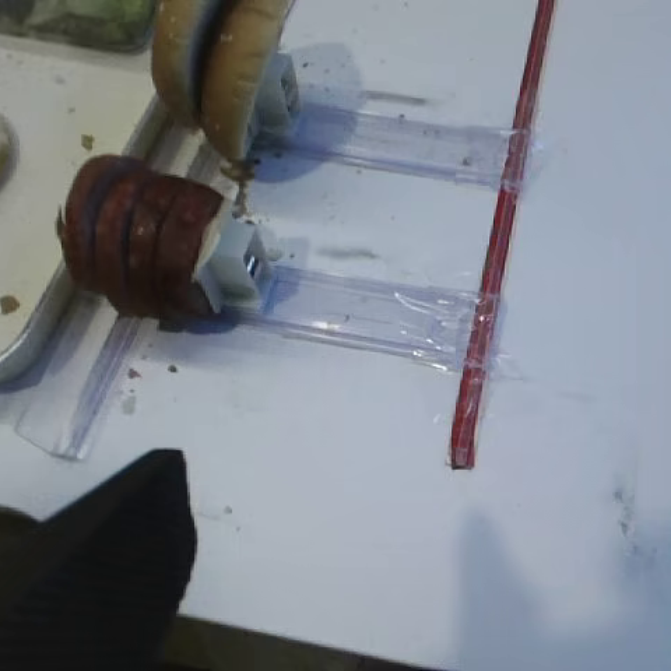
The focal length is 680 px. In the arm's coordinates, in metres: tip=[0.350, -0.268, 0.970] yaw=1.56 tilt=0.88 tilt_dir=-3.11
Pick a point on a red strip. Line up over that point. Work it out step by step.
Red strip: pixel (463, 455)
Spot straight below the gripper: (455, 607)
Error right in the picture ≈ 0.004 m
Error up in the picture ≈ 0.061 m
Picture right, in the arm's axes = (cos(yaw), sin(yaw)) = (cos(1.56), sin(1.56)) = (0.011, 1.000)
Picture up, in the arm's axes = (-sin(yaw), cos(yaw)) = (-1.000, 0.011)
Move = error right * picture right + error up * picture up = 0.004 * (0.011, 1.000) + 0.061 * (-1.000, 0.011) = (-0.061, 0.005) m
Target = tip + move = (0.350, -0.268) + (-0.061, 0.005) = (0.289, -0.263) m
Length of the move = sqrt((-0.061)^2 + 0.005^2) = 0.061 m
Lined up already (within 0.02 m)? 0.061 >= 0.02, so no
